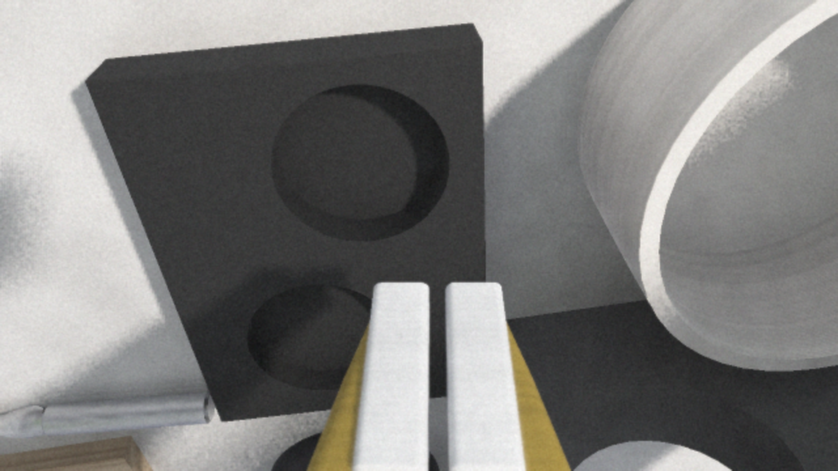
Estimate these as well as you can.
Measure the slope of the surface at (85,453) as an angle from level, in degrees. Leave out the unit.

90

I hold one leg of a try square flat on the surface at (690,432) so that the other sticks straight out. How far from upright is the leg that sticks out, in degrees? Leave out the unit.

34

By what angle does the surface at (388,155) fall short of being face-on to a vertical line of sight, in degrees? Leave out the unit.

0

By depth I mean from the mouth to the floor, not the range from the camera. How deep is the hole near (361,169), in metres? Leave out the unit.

0.010

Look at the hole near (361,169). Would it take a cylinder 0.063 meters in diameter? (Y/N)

N

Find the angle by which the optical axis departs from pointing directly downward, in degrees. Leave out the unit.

35

